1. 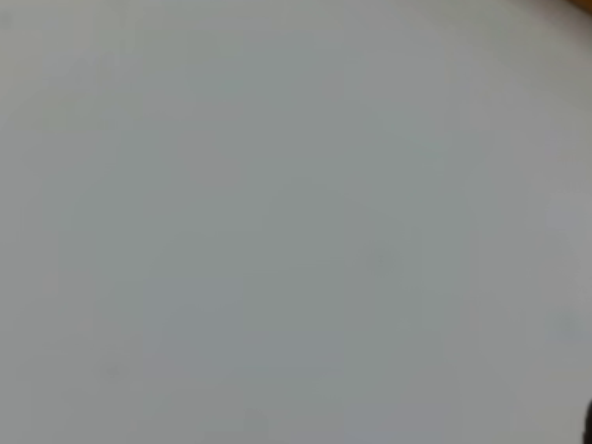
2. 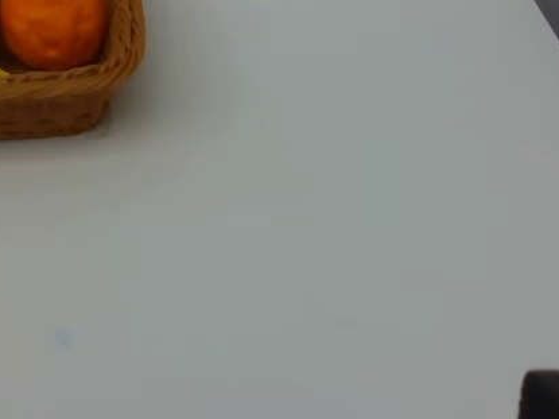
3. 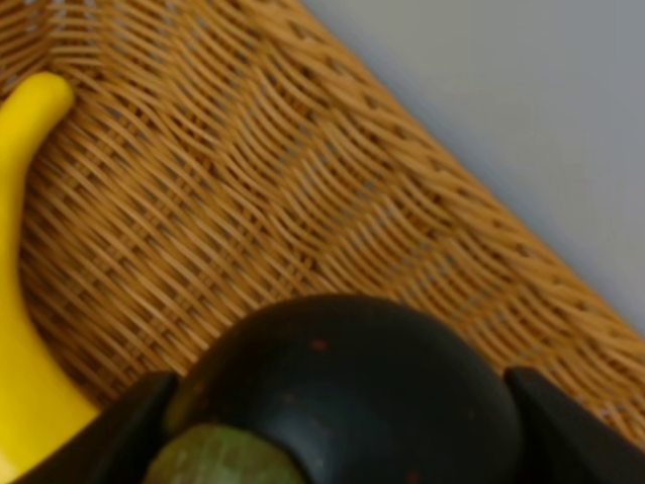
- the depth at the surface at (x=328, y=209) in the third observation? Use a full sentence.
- Relative to the camera, the surface at (x=328, y=209) in the third observation sits at a depth of 195 mm.
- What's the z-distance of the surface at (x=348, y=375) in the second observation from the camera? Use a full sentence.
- The depth of the surface at (x=348, y=375) in the second observation is 399 mm.
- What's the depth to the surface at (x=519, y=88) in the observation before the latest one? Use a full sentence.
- The camera is separated from the surface at (x=519, y=88) in the observation before the latest one by 558 mm.
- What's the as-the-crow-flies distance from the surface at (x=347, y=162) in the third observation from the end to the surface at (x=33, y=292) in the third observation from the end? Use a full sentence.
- As the crow flies, the surface at (x=347, y=162) in the third observation from the end to the surface at (x=33, y=292) in the third observation from the end is 154 mm.
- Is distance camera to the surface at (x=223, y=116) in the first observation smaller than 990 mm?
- Yes.
